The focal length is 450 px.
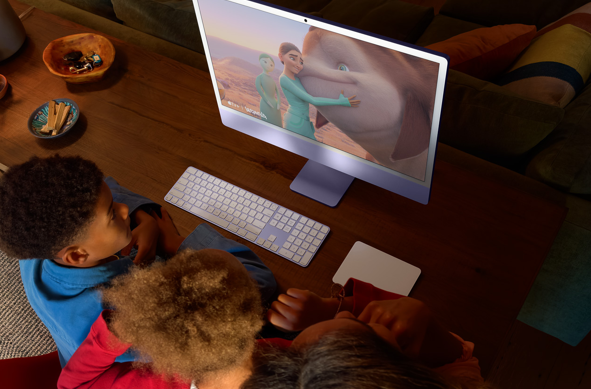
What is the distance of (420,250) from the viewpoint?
1045 millimetres

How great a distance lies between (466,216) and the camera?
3.56 ft

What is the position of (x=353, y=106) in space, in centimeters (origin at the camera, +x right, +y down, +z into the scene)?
(11, -17, 88)

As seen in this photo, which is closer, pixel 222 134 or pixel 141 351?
pixel 141 351

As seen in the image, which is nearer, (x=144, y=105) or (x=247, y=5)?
(x=247, y=5)

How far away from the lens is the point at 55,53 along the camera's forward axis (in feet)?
4.93

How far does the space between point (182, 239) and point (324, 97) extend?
1.62 feet

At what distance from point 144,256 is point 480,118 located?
0.93 metres

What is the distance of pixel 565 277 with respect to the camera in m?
1.27

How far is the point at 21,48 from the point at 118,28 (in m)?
0.33

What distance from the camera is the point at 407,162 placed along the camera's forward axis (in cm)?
93

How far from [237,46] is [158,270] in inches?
19.7

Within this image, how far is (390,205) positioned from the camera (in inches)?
44.4

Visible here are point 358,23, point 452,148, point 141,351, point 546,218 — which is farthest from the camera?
point 358,23

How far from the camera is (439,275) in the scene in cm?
100

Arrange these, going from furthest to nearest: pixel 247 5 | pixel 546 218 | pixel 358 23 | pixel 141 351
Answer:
pixel 358 23, pixel 546 218, pixel 247 5, pixel 141 351

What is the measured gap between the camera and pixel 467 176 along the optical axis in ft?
3.80

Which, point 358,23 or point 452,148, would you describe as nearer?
point 452,148

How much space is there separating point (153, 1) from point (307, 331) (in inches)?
58.0

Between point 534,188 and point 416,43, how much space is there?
1.12 m

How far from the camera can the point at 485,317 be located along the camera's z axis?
0.94 meters

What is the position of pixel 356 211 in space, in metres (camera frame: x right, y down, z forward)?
(0.15, 0.04, 1.13)

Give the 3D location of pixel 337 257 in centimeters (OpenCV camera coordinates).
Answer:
(10, 15, 105)
